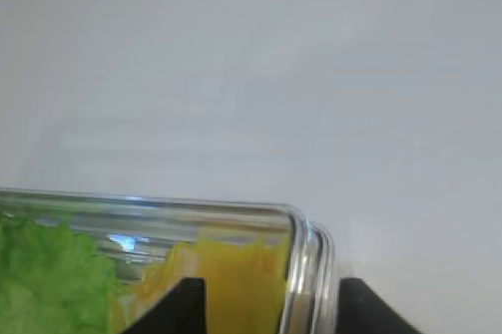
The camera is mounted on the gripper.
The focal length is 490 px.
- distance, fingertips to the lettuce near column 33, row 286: 158 mm
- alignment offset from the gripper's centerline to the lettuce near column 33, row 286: left by 112 mm; down by 49 mm
